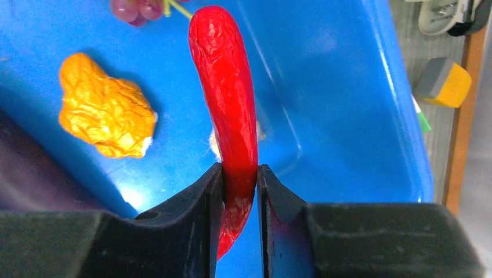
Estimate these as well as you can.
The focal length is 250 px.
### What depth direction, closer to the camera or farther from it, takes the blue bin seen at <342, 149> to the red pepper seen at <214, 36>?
closer

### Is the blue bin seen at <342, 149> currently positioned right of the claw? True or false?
true

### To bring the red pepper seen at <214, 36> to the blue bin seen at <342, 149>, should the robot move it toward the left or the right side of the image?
right

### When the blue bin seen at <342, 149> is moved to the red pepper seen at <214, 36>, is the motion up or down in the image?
up

